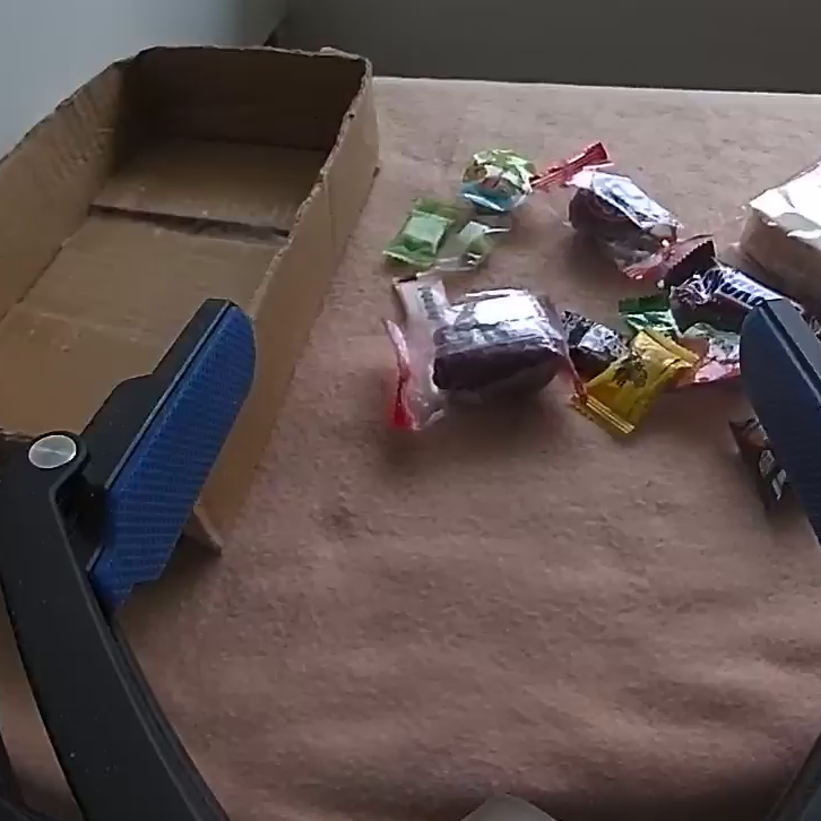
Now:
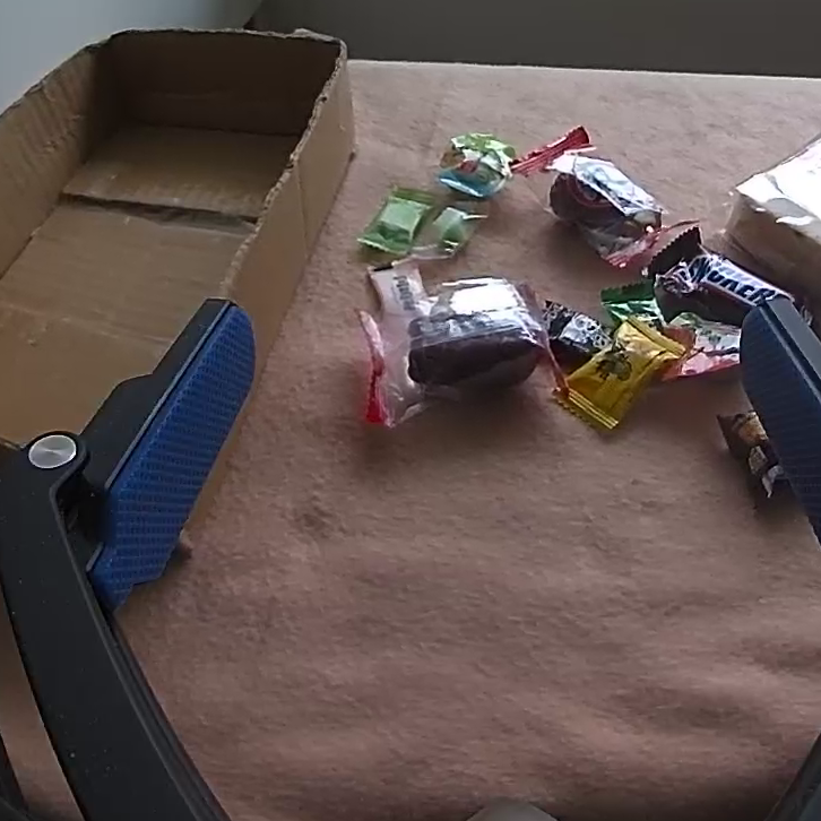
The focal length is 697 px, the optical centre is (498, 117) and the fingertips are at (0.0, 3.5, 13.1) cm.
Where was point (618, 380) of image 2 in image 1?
[634, 387]
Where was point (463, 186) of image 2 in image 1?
[484, 200]
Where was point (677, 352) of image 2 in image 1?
[691, 360]
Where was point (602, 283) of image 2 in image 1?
[619, 294]
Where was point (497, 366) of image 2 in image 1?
[518, 373]
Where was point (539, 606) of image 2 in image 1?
[556, 602]
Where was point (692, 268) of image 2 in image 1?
[706, 280]
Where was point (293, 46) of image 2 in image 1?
[320, 64]
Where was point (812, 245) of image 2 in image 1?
out of view
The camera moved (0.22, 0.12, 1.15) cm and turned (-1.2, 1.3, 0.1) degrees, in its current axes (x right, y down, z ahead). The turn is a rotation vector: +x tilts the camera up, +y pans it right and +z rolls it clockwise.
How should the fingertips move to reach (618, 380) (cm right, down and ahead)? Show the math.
In image 1: (634, 387)
Lens distortion: too large to triangulate
Depth by eye ~ 24.3 cm
Right of the camera ~ 4.5 cm
Down from the camera ~ 9.8 cm
Offset = (right, down, depth) - fingertips = (4.5, 9.8, 24.3) - (0.0, 3.5, 13.1) = (4.5, 6.3, 11.2) cm
If I closed now, would that point be between the fingertips? no
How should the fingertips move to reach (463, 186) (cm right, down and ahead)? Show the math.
In image 1: (484, 200)
Lens distortion: small
Without the rotation = (484, 200) rotated by (1.2, -1.3, -0.1) degrees = (468, 185)
Parallax in x = 468 - 463 = 5 px, too small to triangulate
Depth by eye ~ 33.6 cm
Right of the camera = (x - centre x) * depth / focal length = (463 - 498) * 33.6 / 697 = -1.7 cm
Down from the camera = (y - centre y) * depth / focal length = (186 - 117) * 33.6 / 697 = 3.3 cm
Offset = (right, down, depth) - fingertips = (-1.7, 3.3, 33.6) - (0.0, 3.5, 13.1) = (-1.7, -0.2, 20.5) cm
If I closed now, would that point be between the fingertips? no
